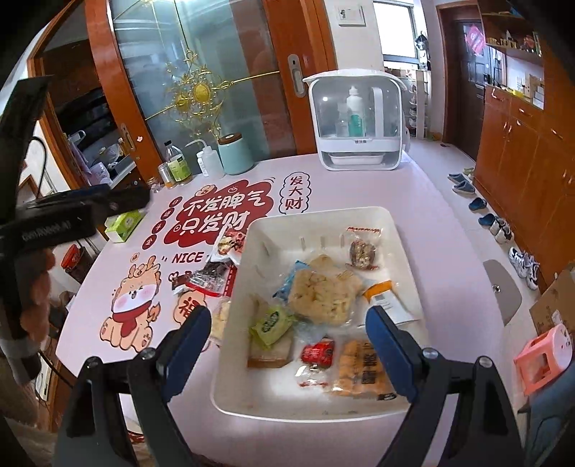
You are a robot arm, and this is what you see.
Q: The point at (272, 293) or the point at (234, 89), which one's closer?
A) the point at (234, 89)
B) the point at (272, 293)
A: B)
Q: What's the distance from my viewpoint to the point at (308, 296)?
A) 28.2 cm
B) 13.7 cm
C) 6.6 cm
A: A)
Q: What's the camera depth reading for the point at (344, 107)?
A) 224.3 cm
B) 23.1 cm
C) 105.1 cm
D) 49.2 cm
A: D)
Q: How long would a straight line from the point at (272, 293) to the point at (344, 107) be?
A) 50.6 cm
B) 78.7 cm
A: A)
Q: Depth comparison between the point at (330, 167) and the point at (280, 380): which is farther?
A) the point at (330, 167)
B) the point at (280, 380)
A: A)
